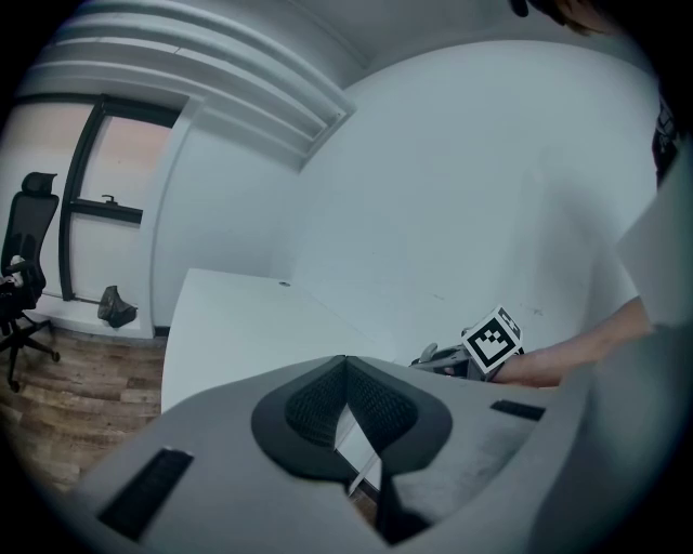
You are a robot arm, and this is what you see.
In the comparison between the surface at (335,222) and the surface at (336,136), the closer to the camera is the surface at (335,222).
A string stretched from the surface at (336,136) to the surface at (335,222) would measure 75.4 cm.
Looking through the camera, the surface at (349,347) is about 50.9 cm away.
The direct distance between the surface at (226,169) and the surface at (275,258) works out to 80.0 cm.
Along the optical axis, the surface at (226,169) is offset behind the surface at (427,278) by 42.3 cm.
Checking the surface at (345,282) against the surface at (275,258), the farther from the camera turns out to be the surface at (275,258).
